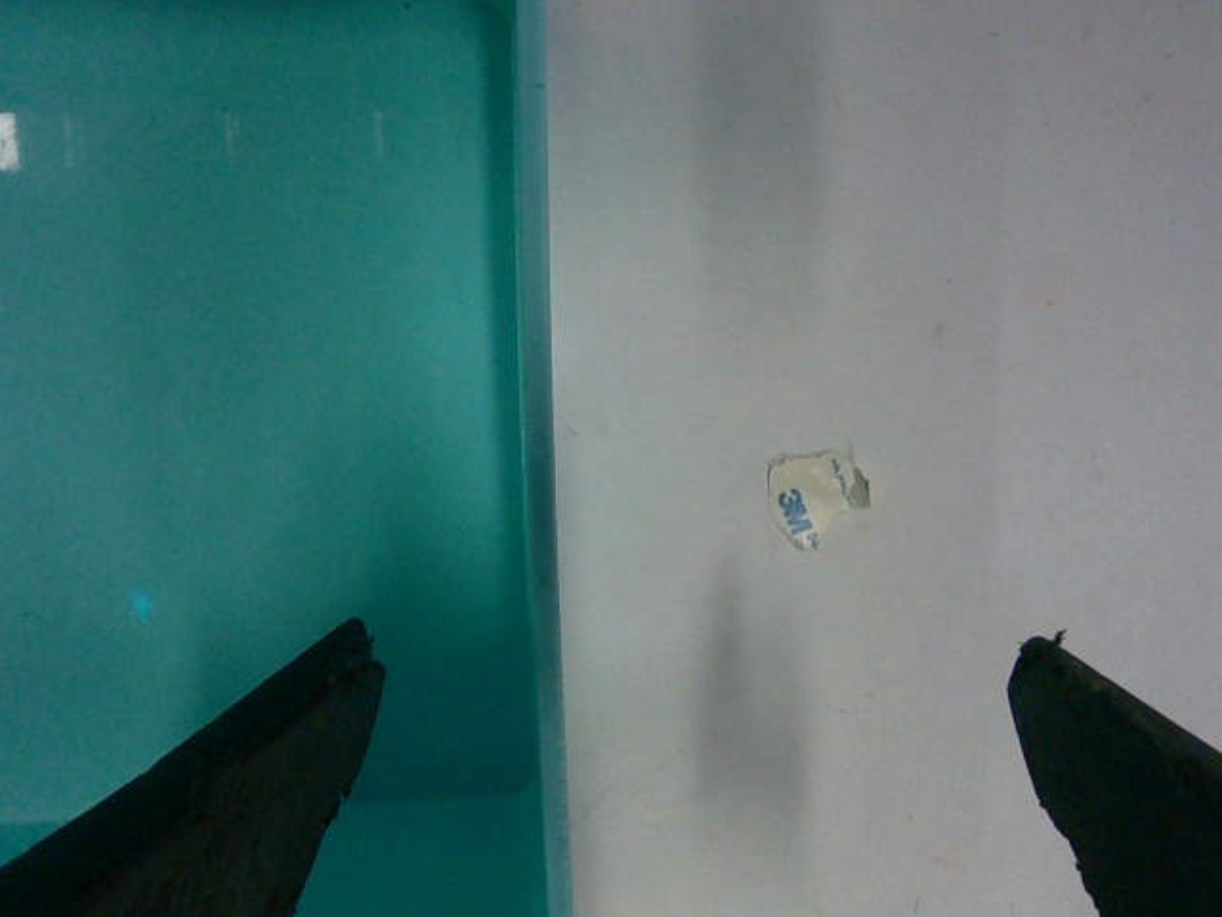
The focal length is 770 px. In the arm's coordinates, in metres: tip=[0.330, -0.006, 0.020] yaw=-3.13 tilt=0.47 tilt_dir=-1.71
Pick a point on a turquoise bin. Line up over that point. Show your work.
Turquoise bin: pixel (277, 373)
Where the gripper would land: (633, 530)
Offset right in the picture ≈ -0.100 m
Offset up in the picture ≈ 0.042 m
Picture right, in the arm's axes = (cos(yaw), sin(yaw)) = (cos(-3.13), sin(-3.13)) = (-1.000, -0.012)
Picture up, in the arm's axes = (-sin(yaw), cos(yaw)) = (0.012, -1.000)
Move = offset right × picture right + offset up × picture up = -0.100 × (-1.000, -0.012) + 0.042 × (0.012, -1.000) = (0.101, -0.041) m
New position = tip + move = (0.330, -0.006) + (0.101, -0.041) = (0.431, -0.047) m
Distance to move = √(0.101² + (-0.041)²) = 0.109 m
Lined up to begin with (within 0.02 m)? 0.109 ≥ 0.02, so no
